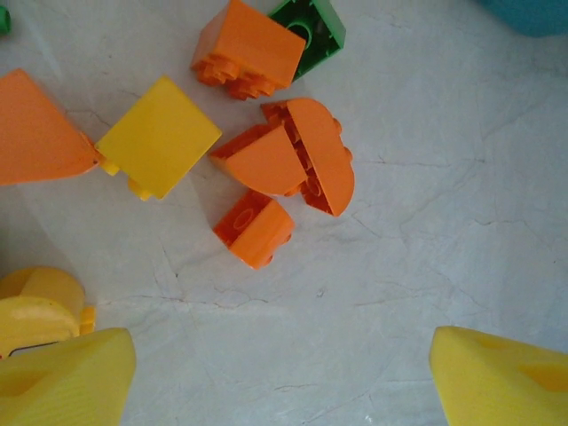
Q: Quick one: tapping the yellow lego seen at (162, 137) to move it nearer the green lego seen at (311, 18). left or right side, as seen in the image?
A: left
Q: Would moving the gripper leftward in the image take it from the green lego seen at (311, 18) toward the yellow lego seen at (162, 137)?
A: yes
